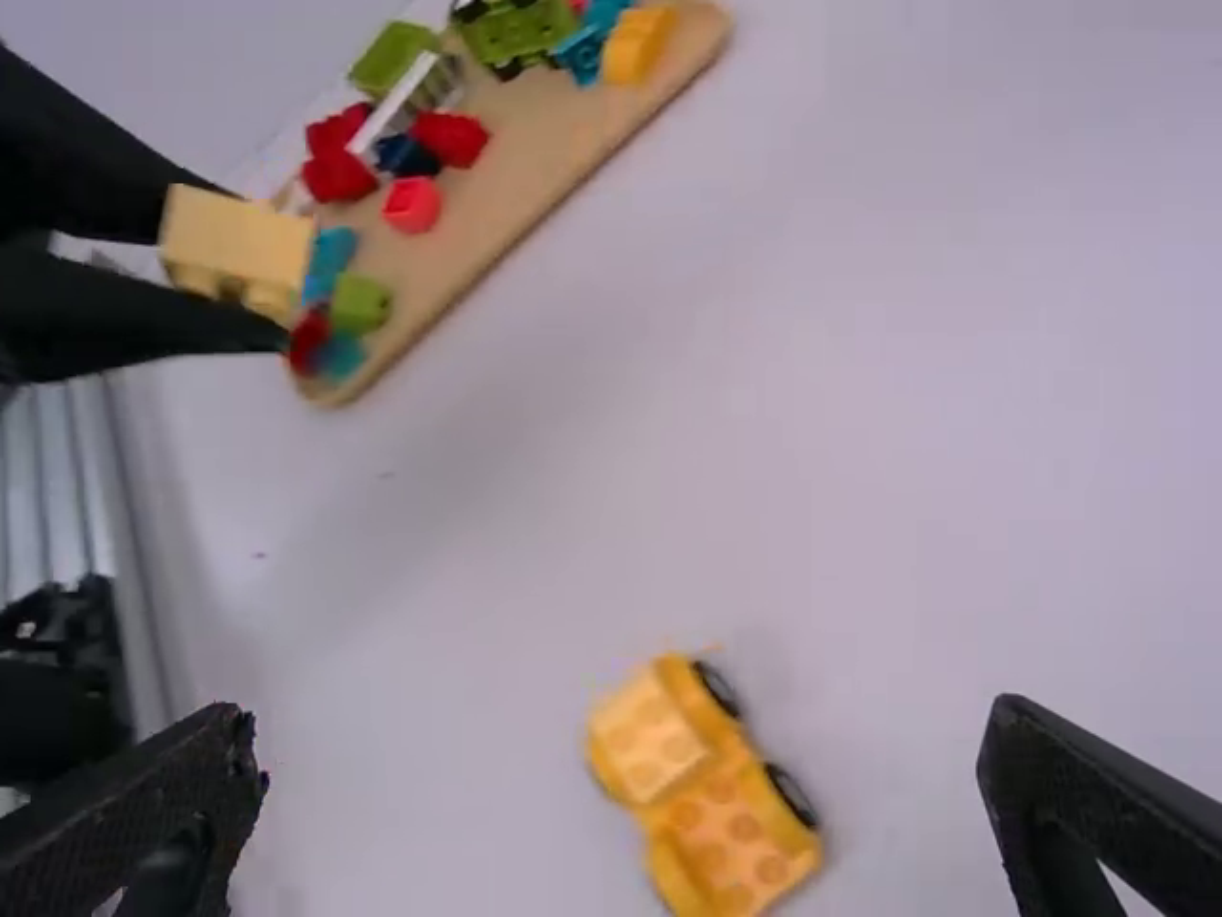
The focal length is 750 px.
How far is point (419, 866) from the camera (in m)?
0.342
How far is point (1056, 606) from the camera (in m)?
0.269
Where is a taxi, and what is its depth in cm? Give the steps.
Position in the image: (705, 784)
Edges: (640, 834), (757, 751)
Size in pixels = √((757 − 640)² + (834 − 751)²) = 143 px
Actual size ≈ 5.5 cm
Depth = focal length × actual size ÷ size in pixels = 750 × 5.5 ÷ 143 = 28.8 cm
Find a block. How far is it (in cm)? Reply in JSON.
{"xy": [239, 251], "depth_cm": 17.8}
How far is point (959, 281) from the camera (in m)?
0.337
